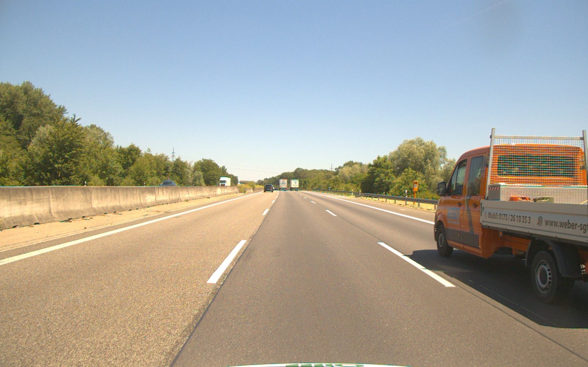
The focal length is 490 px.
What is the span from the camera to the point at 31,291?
22.3ft

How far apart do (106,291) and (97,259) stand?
9.53 ft

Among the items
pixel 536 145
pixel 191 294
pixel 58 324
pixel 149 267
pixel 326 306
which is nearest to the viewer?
pixel 58 324

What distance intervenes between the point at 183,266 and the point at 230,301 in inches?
107

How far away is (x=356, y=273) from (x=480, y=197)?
9.02 feet

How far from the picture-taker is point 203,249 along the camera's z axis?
442 inches

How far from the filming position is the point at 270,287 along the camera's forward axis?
7288mm

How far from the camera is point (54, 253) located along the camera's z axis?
1022 centimetres

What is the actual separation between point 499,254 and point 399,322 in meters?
3.62

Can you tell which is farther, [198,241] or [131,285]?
[198,241]

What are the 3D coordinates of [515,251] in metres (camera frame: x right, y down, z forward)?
(3.37, 1.05, 7.69)

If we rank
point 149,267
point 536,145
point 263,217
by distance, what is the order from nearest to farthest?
point 536,145
point 149,267
point 263,217

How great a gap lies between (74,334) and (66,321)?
53 cm

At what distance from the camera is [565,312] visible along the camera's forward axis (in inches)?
242

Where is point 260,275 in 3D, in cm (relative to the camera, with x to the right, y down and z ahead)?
(-63, 148, 812)

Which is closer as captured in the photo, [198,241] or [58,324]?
[58,324]

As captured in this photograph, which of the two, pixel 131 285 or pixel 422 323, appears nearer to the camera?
pixel 422 323

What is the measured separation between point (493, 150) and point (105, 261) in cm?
743

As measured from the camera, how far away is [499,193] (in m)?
8.42

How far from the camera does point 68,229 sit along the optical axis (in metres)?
15.0

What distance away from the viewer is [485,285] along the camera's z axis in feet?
25.2

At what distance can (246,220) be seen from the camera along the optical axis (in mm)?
20275

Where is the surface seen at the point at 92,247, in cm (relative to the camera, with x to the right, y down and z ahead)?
(-465, 145, 1113)
